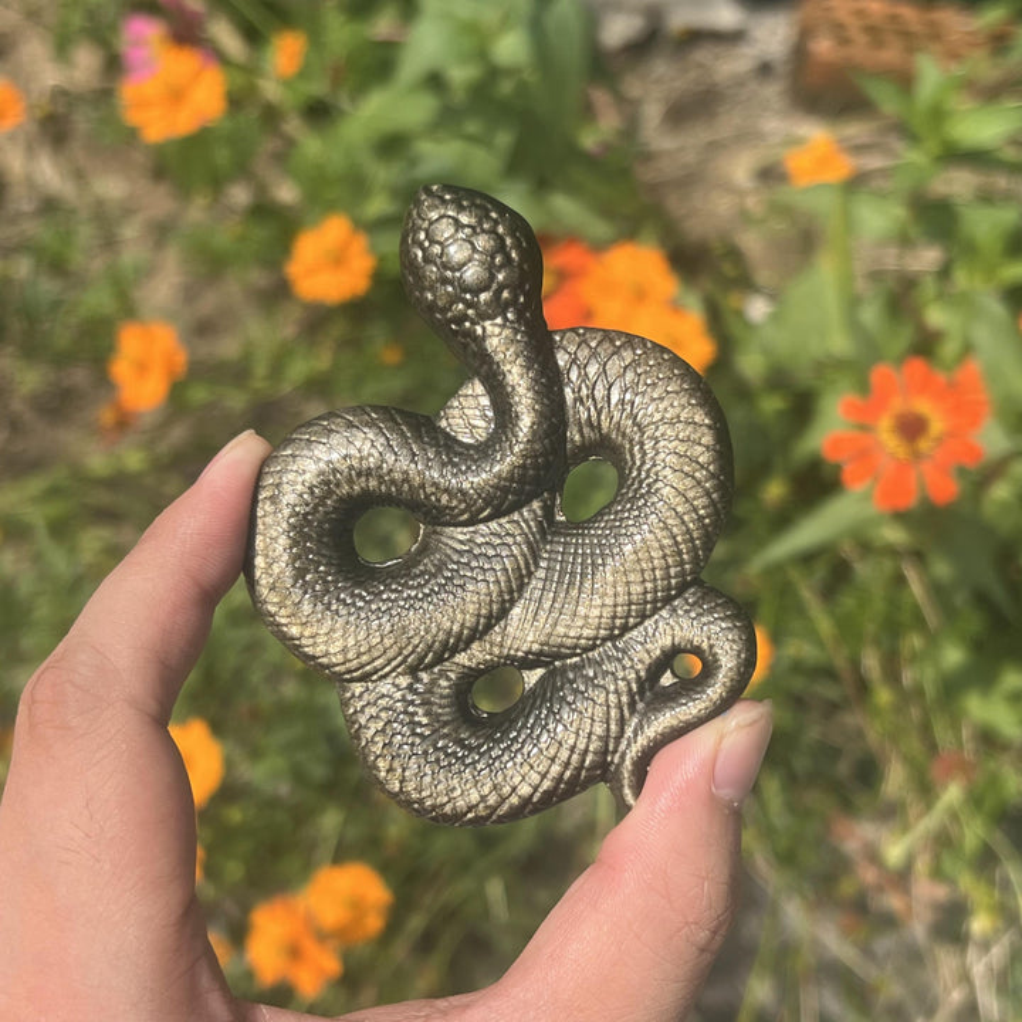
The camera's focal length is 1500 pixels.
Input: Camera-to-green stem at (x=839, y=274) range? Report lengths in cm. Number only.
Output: 47.7
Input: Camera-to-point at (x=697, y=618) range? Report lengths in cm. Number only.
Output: 37.0
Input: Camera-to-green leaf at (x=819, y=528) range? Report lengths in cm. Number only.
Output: 47.7
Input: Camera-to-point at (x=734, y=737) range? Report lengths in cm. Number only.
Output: 36.6
